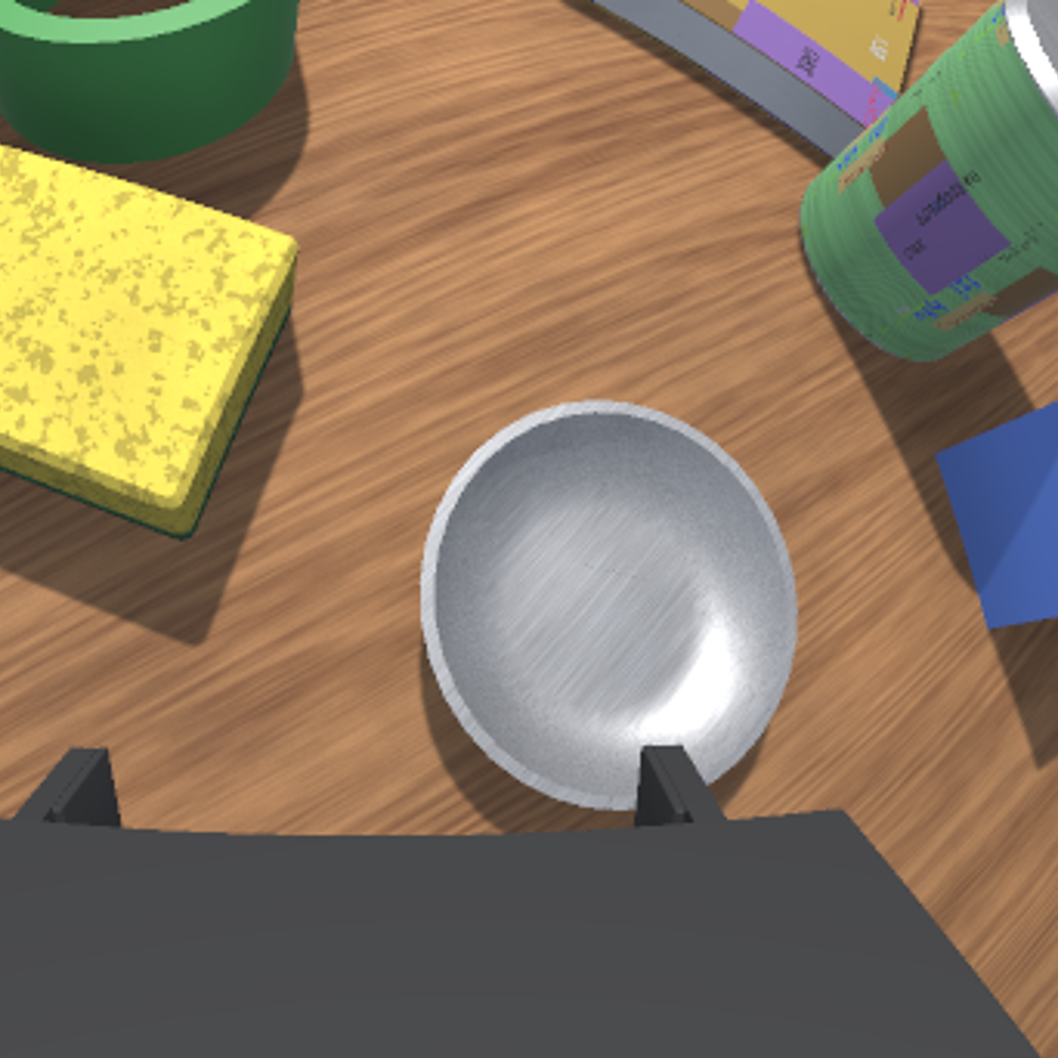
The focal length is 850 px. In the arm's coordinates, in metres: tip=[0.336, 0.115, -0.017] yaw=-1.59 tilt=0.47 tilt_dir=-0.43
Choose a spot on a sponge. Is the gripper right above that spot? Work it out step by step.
Sponge: pixel (54, 326)
Where the gripper would land: (338, 771)
Gap right in the picture ≈ -0.063 m
Gap up in the picture ≈ 0.090 m
Picture right, in the arm's axes = (cos(yaw), sin(yaw)) = (cos(-1.59), sin(-1.59)) = (-0.019, -1.000)
Picture up, in the arm's axes = (-sin(yaw), cos(yaw)) = (1.000, -0.019)
Move = gap right × picture right + gap up × picture up = -0.063 × (-0.019, -1.000) + 0.090 × (1.000, -0.019) = (0.091, 0.061) m
New position = tip + move = (0.336, 0.115) + (0.091, 0.061) = (0.427, 0.176) m
Distance to move = √(0.091² + 0.061²) = 0.110 m
Lined up (within 0.02 m)? 0.110 ≥ 0.02, so no
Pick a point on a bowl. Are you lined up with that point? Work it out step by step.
Bowl: pixel (607, 601)
Where the gripper would land: (338, 771)
Gap right in the picture ≈ 0.064 m
Gap up in the picture ≈ 0.038 m
Picture right, in the arm's axes = (cos(yaw), sin(yaw)) = (cos(-1.59), sin(-1.59)) = (-0.019, -1.000)
Picture up, in the arm's axes = (-sin(yaw), cos(yaw)) = (1.000, -0.019)
Move = gap right × picture right + gap up × picture up = 0.064 × (-0.019, -1.000) + 0.038 × (1.000, -0.019) = (0.037, -0.065) m
New position = tip + move = (0.336, 0.115) + (0.037, -0.065) = (0.373, 0.050) m
Distance to move = √(0.037² + (-0.065)²) = 0.075 m
Lined up (within 0.02 m)? 0.075 ≥ 0.02, so no
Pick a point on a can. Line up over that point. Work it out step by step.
Can: pixel (994, 184)
Where the gripper would land: (338, 771)
Gap right in the picture ≈ 0.150 m
Gap up in the picture ≈ 0.131 m
Picture right, in the arm's axes = (cos(yaw), sin(yaw)) = (cos(-1.59), sin(-1.59)) = (-0.019, -1.000)
Picture up, in the arm's axes = (-sin(yaw), cos(yaw)) = (1.000, -0.019)
Move = gap right × picture right + gap up × picture up = 0.150 × (-0.019, -1.000) + 0.131 × (1.000, -0.019) = (0.128, -0.152) m
New position = tip + move = (0.336, 0.115) + (0.128, -0.152) = (0.464, -0.037) m
Distance to move = √(0.128² + (-0.152)²) = 0.199 m
Already lined up (within 0.02 m)? 0.199 ≥ 0.02, so no
